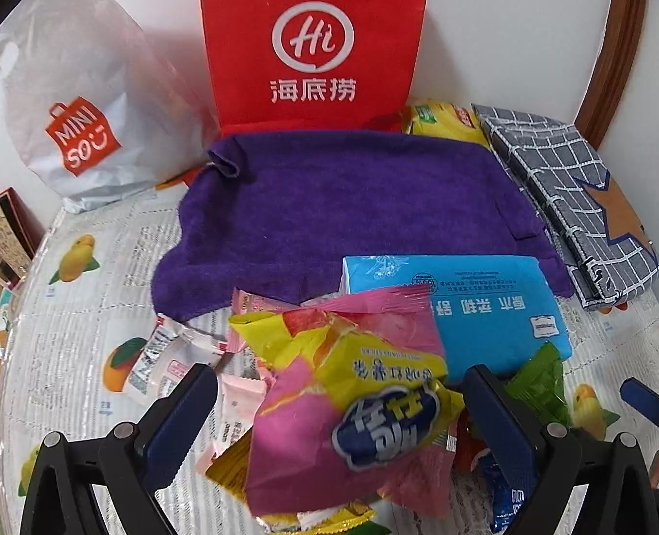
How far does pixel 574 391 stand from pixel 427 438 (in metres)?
0.204

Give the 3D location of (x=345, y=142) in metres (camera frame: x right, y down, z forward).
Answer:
(0.018, -0.150, 0.336)

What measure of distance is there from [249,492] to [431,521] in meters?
0.135

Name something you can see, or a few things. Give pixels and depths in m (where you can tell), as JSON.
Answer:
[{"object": "blue tissue pack", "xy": [487, 304], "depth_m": 0.163}, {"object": "purple towel", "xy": [346, 203], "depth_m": 0.296}, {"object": "red paper bag", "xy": [315, 38], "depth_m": 0.240}, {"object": "white Miniso bag", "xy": [70, 115]}]

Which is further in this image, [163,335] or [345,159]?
[345,159]

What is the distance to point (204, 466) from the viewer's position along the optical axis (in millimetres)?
151

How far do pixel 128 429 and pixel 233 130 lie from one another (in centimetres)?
33.9

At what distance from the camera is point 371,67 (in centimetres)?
26.8

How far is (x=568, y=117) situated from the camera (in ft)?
1.384

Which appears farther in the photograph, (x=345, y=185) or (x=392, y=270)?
(x=345, y=185)

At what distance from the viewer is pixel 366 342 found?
0.309ft

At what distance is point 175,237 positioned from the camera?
0.883 feet

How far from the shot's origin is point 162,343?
19.2cm

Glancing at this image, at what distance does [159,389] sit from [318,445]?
5.76 inches

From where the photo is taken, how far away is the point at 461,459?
146 mm

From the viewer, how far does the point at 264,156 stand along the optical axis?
33.4 cm

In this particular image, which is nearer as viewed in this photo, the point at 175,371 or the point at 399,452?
the point at 399,452

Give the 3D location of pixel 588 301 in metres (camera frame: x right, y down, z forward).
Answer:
(0.272, 0.032, 0.223)
